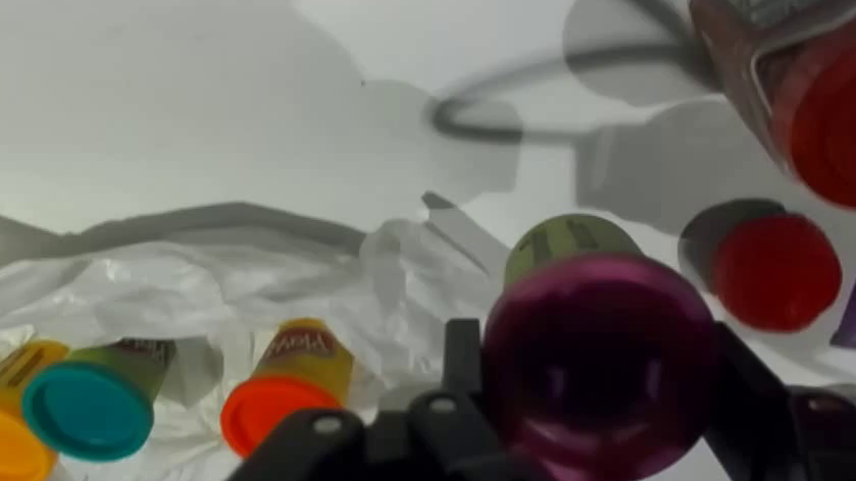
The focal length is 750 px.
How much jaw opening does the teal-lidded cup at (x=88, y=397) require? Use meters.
0.044 m.
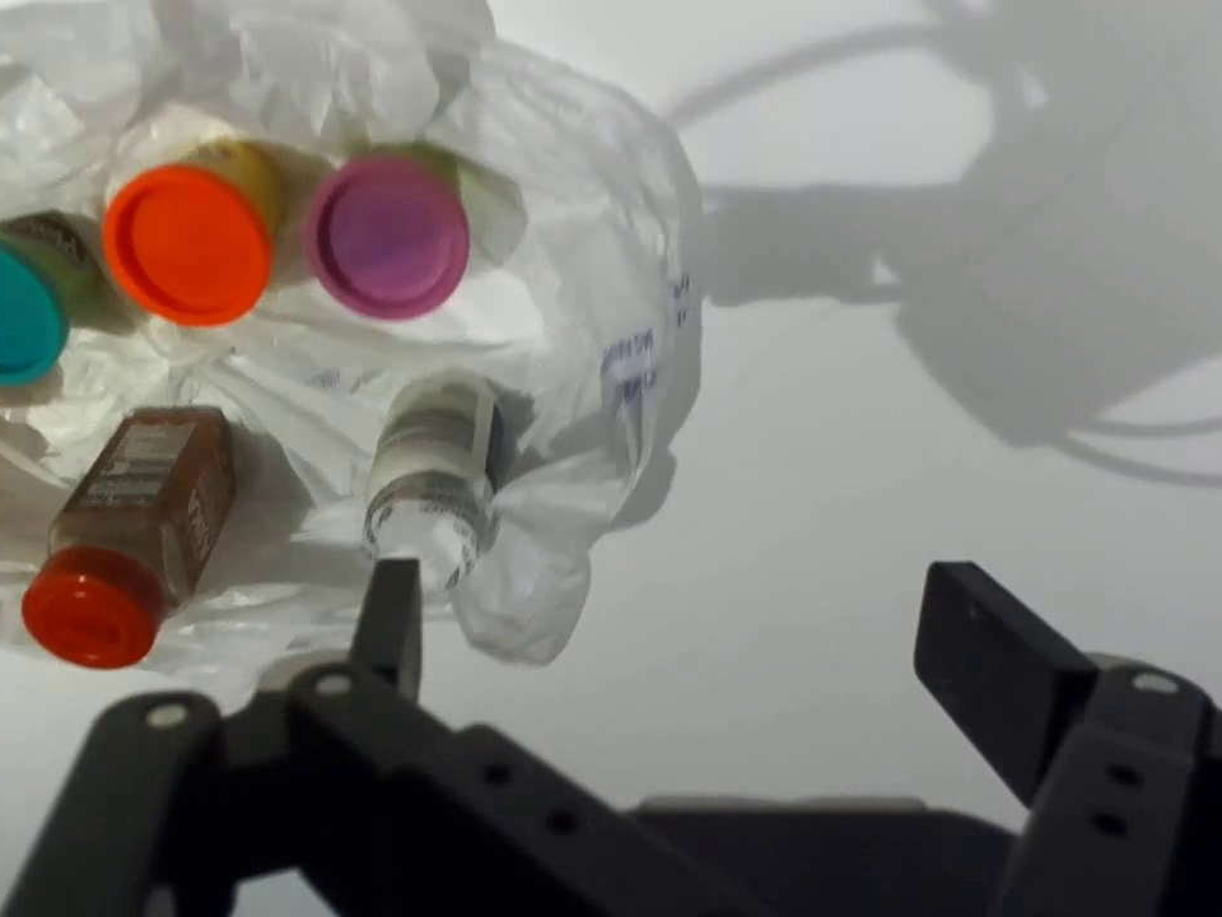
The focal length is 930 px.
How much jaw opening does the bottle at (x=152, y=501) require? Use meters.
0.053 m.
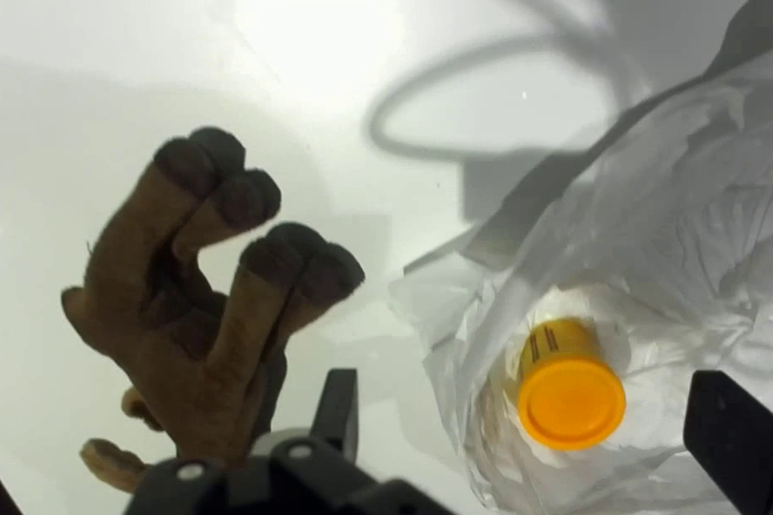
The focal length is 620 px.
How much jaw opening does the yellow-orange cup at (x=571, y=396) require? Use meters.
0.047 m.
